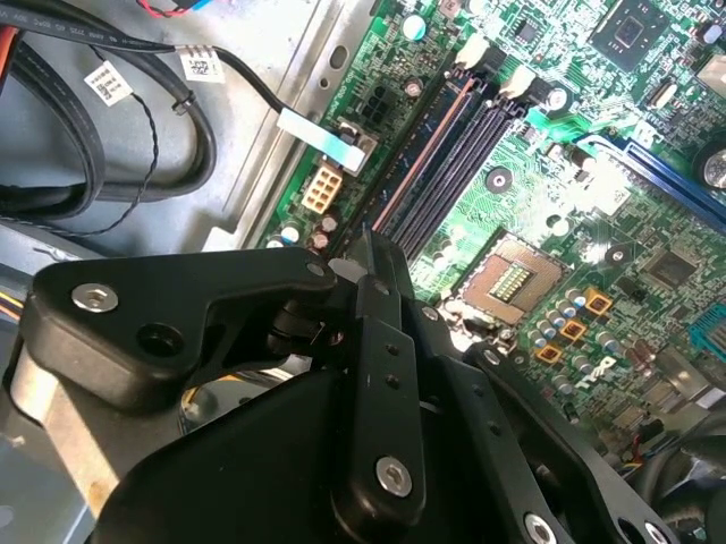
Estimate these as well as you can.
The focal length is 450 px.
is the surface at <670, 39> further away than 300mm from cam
Nope

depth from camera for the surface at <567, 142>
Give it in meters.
0.192m

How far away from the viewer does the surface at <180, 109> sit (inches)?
7.1in

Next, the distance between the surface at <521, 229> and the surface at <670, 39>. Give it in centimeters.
9.3cm

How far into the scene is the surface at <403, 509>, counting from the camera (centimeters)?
5.9cm

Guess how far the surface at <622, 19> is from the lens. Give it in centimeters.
17.0cm

